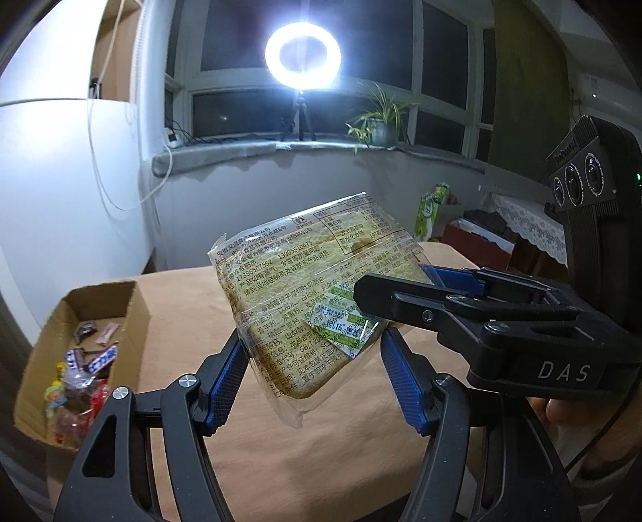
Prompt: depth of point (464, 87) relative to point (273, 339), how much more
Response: Depth difference is 135.1cm.

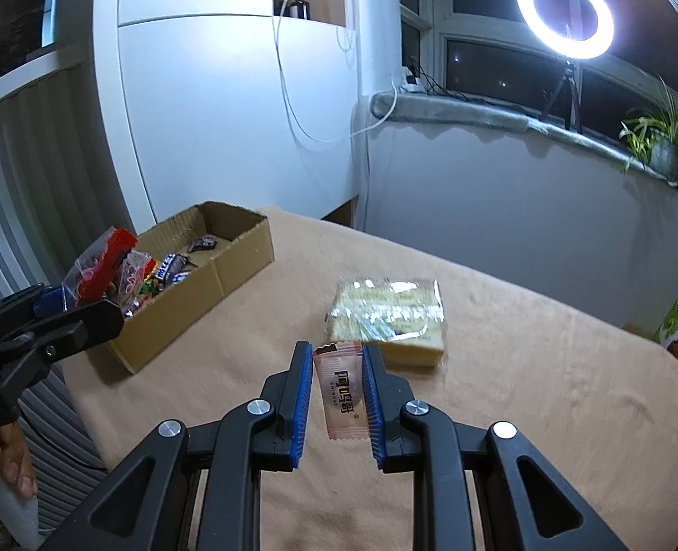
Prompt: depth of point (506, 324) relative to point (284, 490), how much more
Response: Depth difference is 12.3cm.

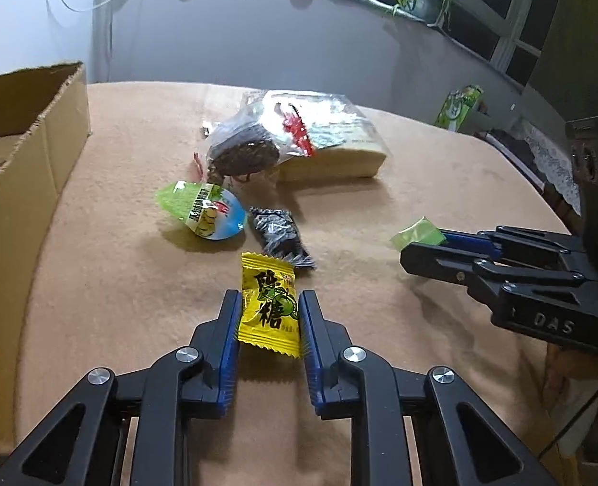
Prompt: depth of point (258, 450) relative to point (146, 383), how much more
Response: Depth difference is 3.1cm.

